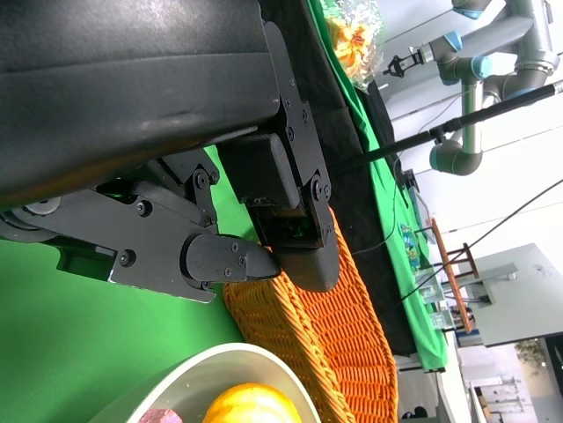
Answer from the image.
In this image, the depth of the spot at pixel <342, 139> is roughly 86 cm.
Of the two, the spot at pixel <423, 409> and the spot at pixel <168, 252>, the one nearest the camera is the spot at pixel <168, 252>.
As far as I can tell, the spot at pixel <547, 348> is 473 cm from the camera.
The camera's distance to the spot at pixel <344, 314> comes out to 47 cm.
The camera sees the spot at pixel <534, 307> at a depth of 128 cm.
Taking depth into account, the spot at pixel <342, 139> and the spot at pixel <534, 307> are 104 cm apart.
